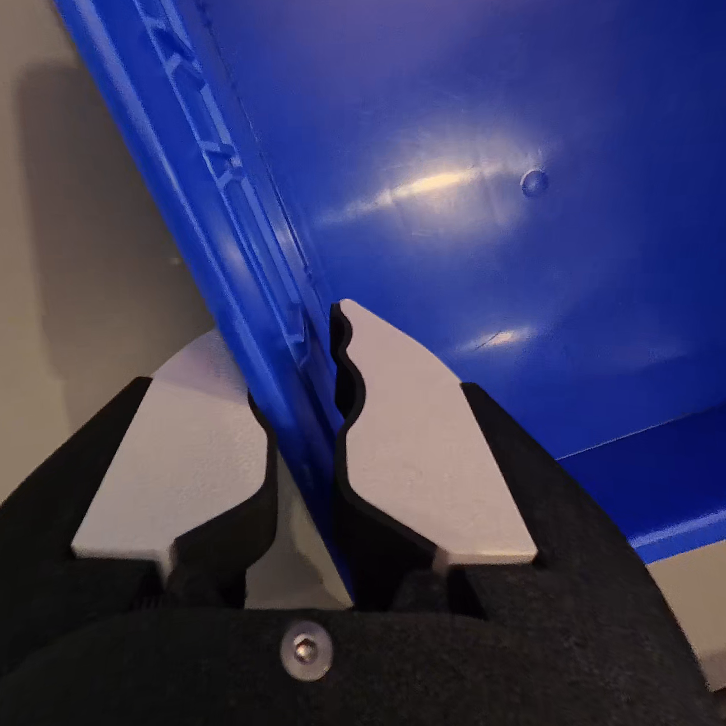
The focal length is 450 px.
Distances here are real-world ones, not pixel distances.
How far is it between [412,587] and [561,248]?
163 mm

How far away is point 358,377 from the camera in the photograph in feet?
0.321

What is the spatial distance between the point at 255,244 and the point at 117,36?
0.164ft

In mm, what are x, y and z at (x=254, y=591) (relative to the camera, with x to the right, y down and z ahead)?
(-59, 119, 240)

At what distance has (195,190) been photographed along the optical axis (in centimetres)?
8.0

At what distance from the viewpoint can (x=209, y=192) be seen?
87 millimetres

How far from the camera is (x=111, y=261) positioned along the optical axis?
162 mm

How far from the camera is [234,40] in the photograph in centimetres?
13.9

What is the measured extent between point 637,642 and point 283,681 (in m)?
0.043

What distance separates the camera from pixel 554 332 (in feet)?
0.661

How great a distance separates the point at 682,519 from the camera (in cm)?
19.8

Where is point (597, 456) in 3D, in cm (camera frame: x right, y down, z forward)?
(10.5, 4.2, 22.6)

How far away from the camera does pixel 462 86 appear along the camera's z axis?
0.517 ft

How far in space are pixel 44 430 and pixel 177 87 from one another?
0.166 m

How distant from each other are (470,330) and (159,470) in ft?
0.487

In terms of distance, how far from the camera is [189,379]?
0.299ft

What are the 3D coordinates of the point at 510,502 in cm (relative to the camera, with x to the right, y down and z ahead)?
(2.2, 2.1, 7.5)

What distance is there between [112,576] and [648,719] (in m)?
0.063
